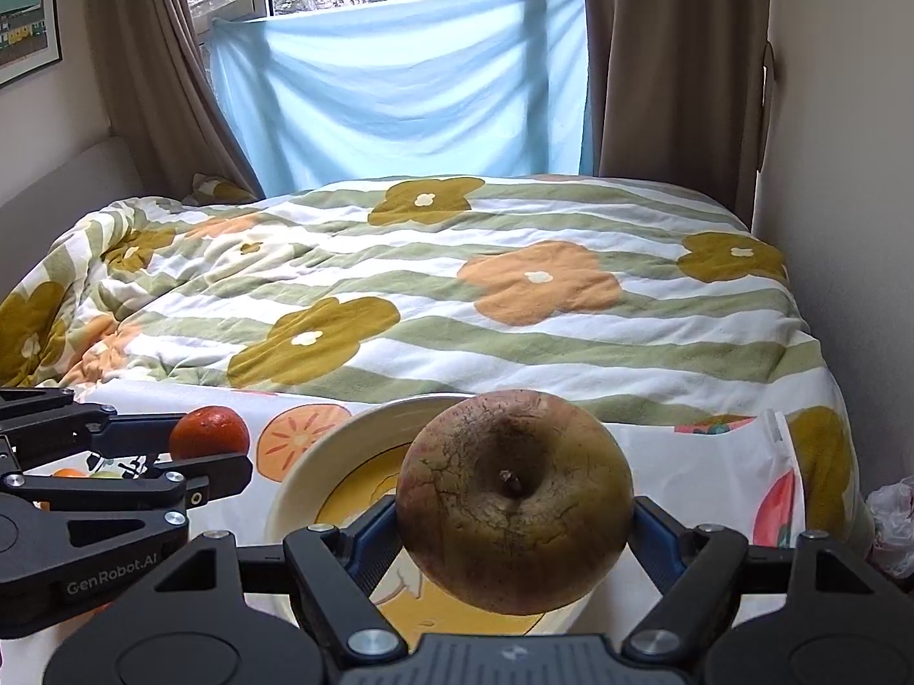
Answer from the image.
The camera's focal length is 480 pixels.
Q: Which side of the photo is the plastic bag seen at (905, 519) not on, right or left?
A: Left
Q: The plastic bag seen at (905, 519) should sit in the middle of the final image. Trimming is not allowed, only adding canvas: which side, right or left?
A: Right
